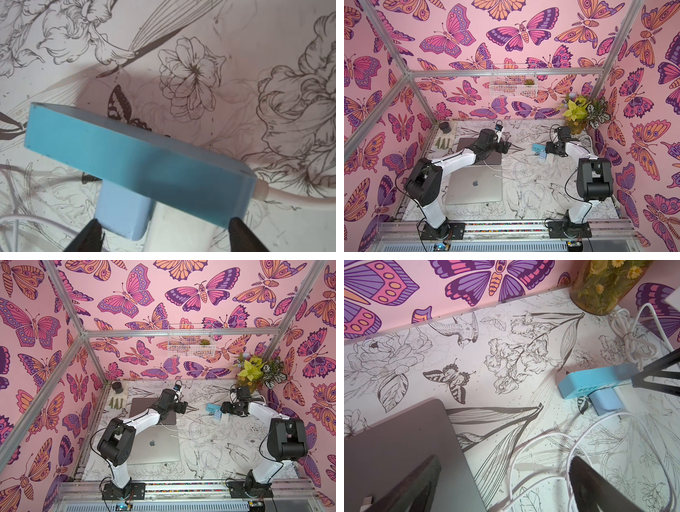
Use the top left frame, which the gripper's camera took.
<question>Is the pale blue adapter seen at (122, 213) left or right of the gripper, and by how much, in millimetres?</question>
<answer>Left by 33 millimetres</answer>
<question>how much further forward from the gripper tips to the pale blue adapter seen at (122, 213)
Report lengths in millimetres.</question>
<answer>37 millimetres</answer>
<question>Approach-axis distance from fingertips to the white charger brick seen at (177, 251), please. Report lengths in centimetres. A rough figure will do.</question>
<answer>2 centimetres</answer>
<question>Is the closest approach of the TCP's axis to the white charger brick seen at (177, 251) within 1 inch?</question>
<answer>No</answer>
